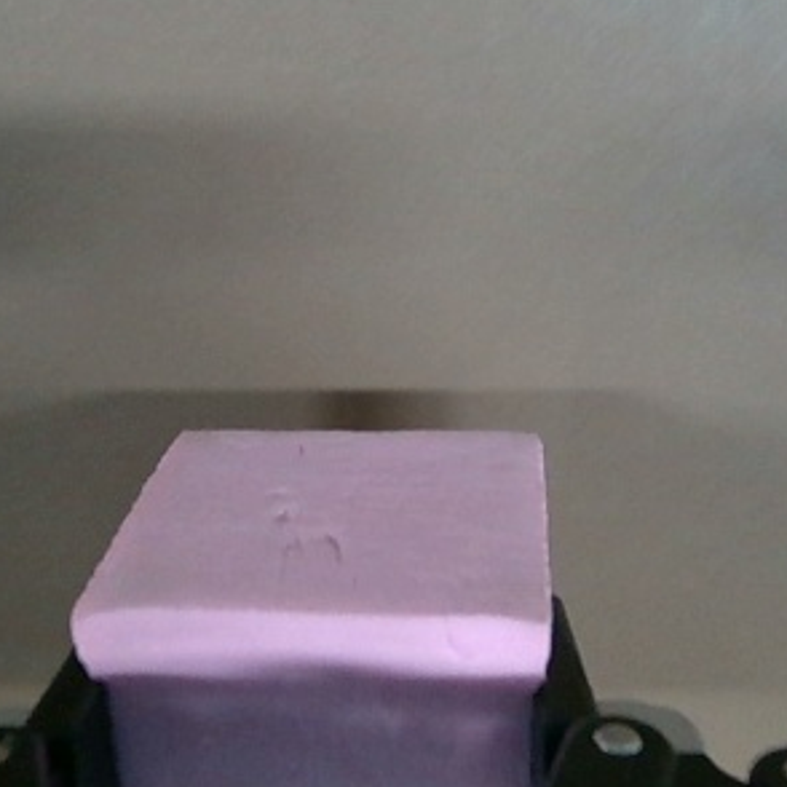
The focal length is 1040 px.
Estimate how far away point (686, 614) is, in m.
0.235
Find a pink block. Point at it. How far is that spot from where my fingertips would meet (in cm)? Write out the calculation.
Where the fingertips would meet: at (331, 638), depth ≈ 16.4 cm
Pink block: at (314, 611), depth ≈ 12.7 cm
Forward = object depth − fingertip depth = 12.7 − 16.4 = -3.7 cm
Right of the fingertips ≈ 0.0 cm
Down from the fingertips ≈ -1.7 cm
Straight-line distance = √(forward² + right² + down²) = √((-3.7)² + 0.0² + (-1.7)²) = 4.1 cm
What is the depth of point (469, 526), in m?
0.150
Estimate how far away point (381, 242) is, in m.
0.220
